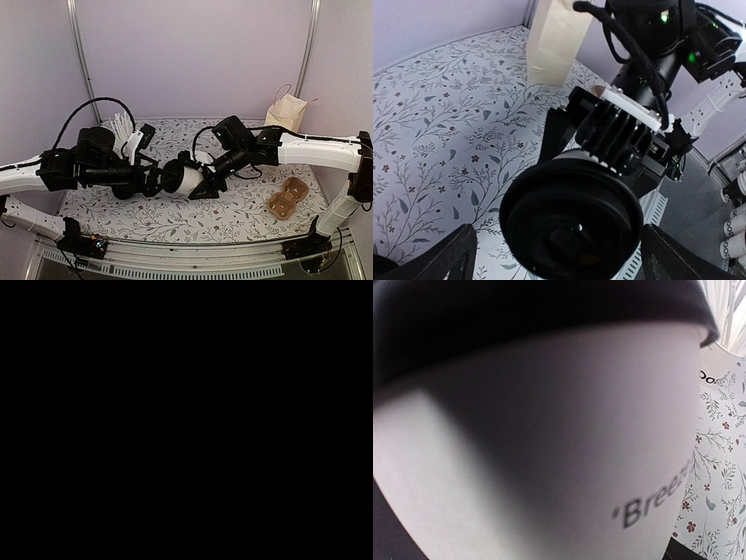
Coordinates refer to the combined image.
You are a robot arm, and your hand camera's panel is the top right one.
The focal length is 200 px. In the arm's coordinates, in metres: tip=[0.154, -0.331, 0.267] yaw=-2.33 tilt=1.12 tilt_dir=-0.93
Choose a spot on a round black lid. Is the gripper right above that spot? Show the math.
Round black lid: pixel (571, 224)
Where the gripper would land: (555, 239)
Error right in the picture ~ 0.005 m
Error up in the picture ~ 0.006 m
Picture right, in the arm's axes = (cos(yaw), sin(yaw)) = (cos(-2.33), sin(-2.33)) = (-0.688, -0.725)
Picture up, in the arm's axes = (-sin(yaw), cos(yaw)) = (0.725, -0.688)
Move = error right * picture right + error up * picture up = 0.005 * (-0.688, -0.725) + 0.006 * (0.725, -0.688) = (0.001, -0.008) m
Goal = tip + move = (0.154, -0.331) + (0.001, -0.008) = (0.155, -0.339) m
Length of the move = sqrt(0.001**2 + (-0.008)**2) = 0.008 m
Lined up (within 0.02 m)? 0.008 < 0.02, so yes
